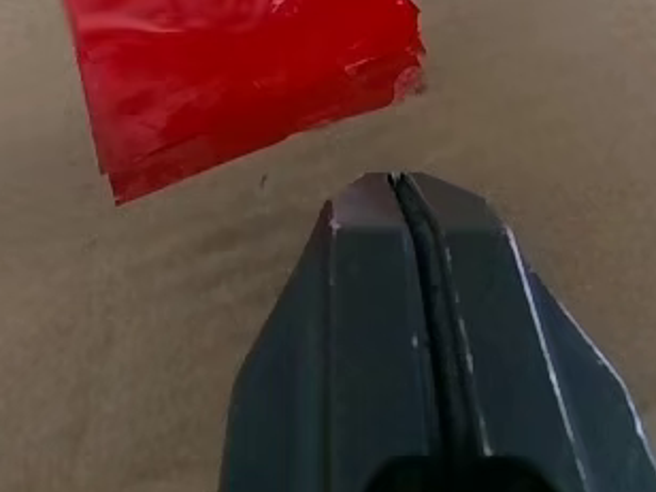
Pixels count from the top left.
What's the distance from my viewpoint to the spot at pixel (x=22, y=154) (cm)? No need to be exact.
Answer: 11 centimeters
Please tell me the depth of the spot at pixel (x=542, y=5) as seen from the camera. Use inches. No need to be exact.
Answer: 5 inches
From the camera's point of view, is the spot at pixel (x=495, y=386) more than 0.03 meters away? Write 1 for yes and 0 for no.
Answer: 1
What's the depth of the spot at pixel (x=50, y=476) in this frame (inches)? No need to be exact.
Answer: 4 inches
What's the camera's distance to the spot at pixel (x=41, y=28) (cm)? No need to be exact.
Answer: 12 centimeters
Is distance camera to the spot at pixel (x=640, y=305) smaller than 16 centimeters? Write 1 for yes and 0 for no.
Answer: 1
